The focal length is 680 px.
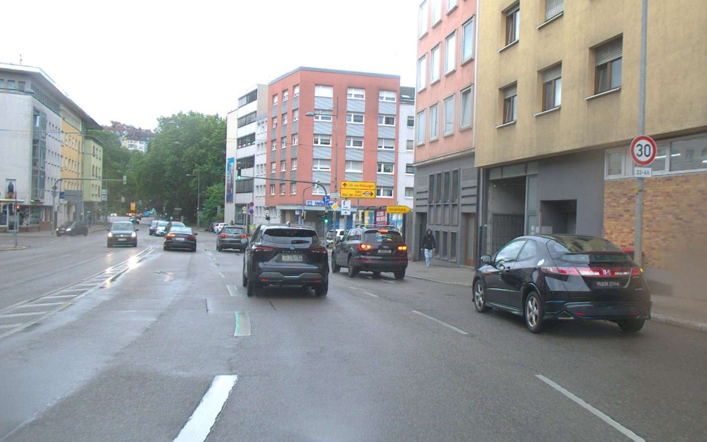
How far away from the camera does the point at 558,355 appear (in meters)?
8.31

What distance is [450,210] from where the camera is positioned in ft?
104

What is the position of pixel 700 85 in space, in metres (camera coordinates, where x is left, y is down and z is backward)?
(-7.47, -2.78, -14.25)

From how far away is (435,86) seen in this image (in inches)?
1349

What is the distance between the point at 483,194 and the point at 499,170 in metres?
1.41

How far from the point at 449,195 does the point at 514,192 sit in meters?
4.66

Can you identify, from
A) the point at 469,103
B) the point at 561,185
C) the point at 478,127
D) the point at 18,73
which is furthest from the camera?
the point at 18,73

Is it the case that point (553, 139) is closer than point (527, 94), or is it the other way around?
point (553, 139)

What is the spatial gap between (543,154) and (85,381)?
17.6 metres

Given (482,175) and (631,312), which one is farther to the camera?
(482,175)

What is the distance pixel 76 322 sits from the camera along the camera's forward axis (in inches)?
430

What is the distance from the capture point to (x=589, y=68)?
61.8 feet

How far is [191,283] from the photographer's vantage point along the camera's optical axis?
1848 centimetres

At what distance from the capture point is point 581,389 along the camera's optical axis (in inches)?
253

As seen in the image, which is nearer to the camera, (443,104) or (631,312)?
(631,312)

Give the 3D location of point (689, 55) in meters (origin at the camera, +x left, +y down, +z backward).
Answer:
(-7.42, -3.47, -14.65)

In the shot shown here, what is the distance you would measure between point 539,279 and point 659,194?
8.30m

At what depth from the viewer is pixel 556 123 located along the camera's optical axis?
67.8 feet

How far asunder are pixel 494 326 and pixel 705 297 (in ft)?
21.6

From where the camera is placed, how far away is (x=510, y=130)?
24100mm

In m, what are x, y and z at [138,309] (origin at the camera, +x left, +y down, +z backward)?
(3.95, 1.54, -12.56)

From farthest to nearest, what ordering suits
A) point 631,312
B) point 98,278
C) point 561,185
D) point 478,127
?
point 478,127 → point 561,185 → point 98,278 → point 631,312

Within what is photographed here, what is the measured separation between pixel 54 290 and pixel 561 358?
40.3 feet
